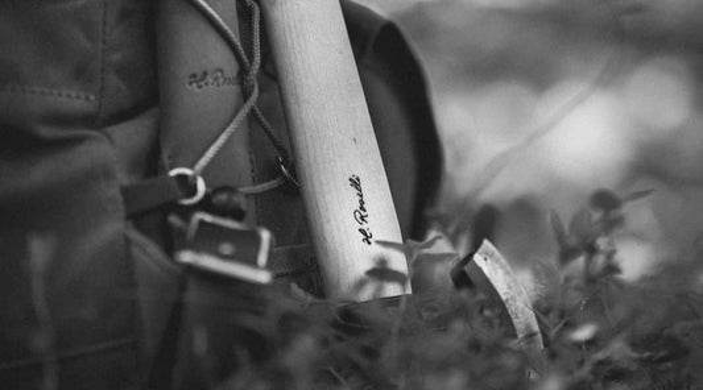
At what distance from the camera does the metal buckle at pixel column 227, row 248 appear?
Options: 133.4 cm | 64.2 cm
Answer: 64.2 cm
